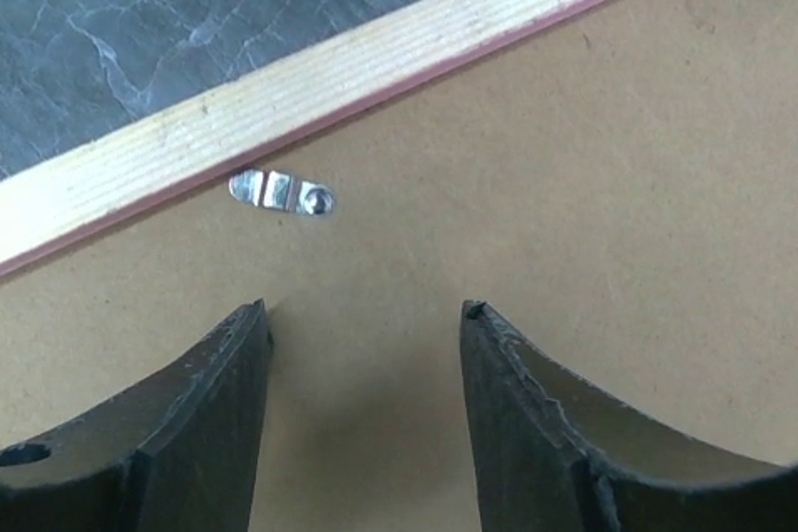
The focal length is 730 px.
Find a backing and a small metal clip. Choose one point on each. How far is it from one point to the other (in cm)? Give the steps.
Backing: pixel (701, 168), depth ≈ 18.0 cm
Small metal clip: pixel (281, 189), depth ≈ 16.0 cm
Offset across the image ≈ 10.2 cm
Depth offset = 18.0 - 16.0 = 2.0 cm
Straight-line distance = √(offset across the image² + depth offset²) = √(10.2² + 2.0²) = 10.4 cm
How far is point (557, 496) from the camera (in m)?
0.07
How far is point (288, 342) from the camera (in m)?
0.16
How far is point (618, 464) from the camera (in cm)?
6.8
